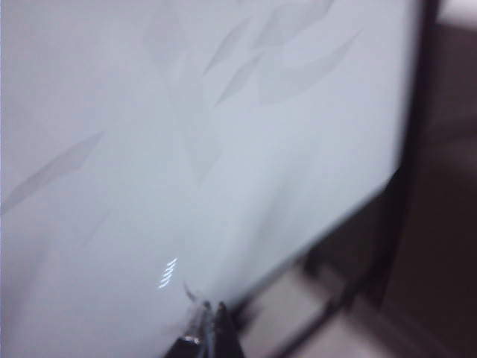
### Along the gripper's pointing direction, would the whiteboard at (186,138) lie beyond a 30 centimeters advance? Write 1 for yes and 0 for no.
0

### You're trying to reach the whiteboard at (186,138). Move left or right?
Should be left.

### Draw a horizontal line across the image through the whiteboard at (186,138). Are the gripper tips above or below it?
In the image, the gripper tips are below the whiteboard at (186,138).

